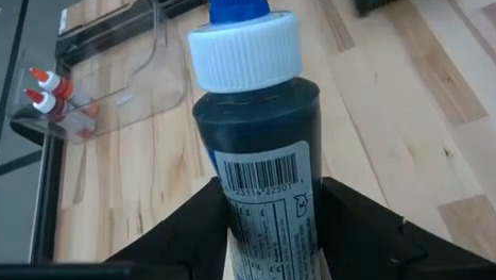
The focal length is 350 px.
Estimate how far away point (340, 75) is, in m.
0.454
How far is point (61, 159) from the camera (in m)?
0.569
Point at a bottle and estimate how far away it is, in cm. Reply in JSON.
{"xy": [257, 110], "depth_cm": 8.0}
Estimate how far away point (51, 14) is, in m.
2.629
